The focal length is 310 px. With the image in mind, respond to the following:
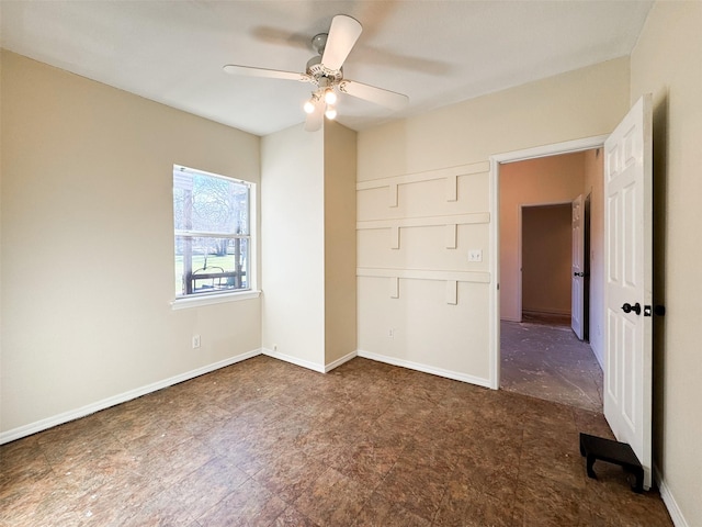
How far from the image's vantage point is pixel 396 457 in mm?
1865

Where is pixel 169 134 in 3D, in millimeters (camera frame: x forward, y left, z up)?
(2840, 1676, 1190)

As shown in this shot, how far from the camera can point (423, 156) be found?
307 cm

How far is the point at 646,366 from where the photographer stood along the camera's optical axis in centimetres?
158

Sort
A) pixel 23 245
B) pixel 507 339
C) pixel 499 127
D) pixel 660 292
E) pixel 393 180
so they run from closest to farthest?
pixel 660 292
pixel 23 245
pixel 499 127
pixel 393 180
pixel 507 339

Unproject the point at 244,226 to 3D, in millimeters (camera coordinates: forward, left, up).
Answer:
(3609, 1255, 431)

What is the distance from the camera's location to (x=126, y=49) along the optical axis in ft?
6.75

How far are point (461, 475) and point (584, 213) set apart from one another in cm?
406

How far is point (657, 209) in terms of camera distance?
5.53 ft

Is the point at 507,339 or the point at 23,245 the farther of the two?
the point at 507,339

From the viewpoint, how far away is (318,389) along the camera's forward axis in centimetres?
279

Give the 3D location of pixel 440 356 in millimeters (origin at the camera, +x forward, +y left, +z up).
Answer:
(3047, -886, -918)

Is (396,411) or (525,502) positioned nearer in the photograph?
(525,502)

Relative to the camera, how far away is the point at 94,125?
7.87ft

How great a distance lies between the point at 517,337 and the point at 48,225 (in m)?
5.16

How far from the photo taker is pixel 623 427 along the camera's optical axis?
6.12 feet

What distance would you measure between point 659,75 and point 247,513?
3.10 meters

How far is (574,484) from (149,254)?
3418 millimetres

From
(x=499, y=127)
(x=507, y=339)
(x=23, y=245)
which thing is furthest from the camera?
(x=507, y=339)

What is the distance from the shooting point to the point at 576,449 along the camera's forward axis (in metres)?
1.91

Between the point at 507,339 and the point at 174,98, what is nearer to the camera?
the point at 174,98

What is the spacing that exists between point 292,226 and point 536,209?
5340mm

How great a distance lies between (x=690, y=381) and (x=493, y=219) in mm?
1648
